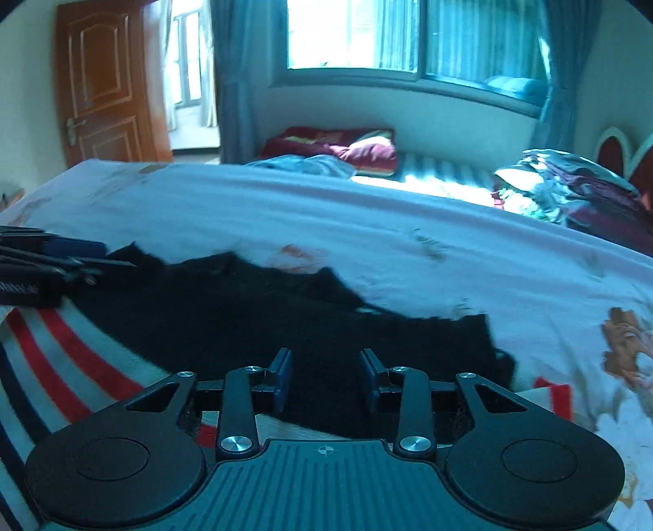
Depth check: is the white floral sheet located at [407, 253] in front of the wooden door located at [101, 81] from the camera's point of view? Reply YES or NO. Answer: YES
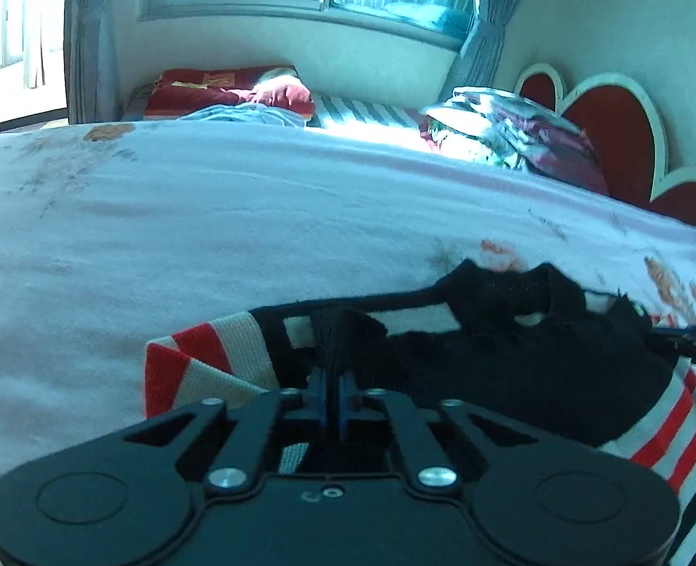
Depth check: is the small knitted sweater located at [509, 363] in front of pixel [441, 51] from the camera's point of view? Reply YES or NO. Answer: YES
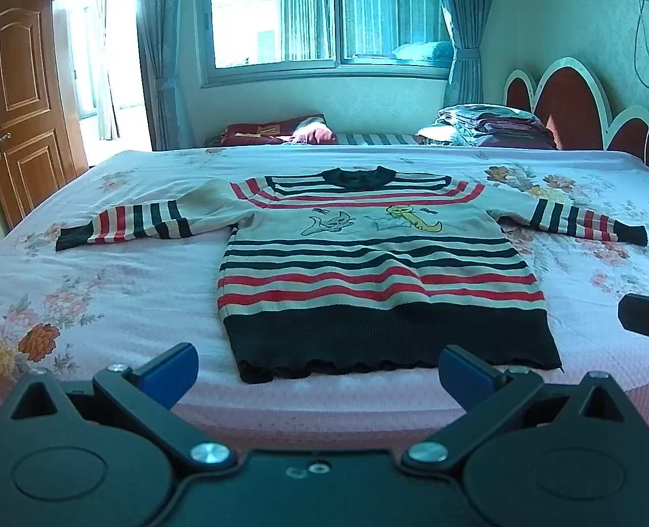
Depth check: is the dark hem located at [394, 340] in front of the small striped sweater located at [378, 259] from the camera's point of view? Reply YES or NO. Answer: YES
